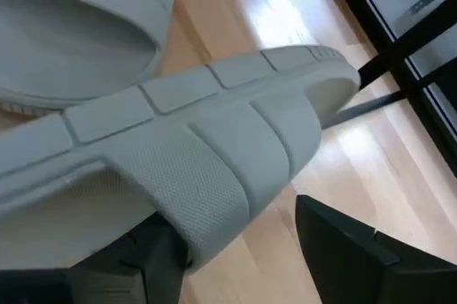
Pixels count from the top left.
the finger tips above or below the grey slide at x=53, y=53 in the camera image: Below.
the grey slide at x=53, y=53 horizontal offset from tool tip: 11.4 centimetres to the left.
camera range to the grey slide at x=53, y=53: 17.4 centimetres.
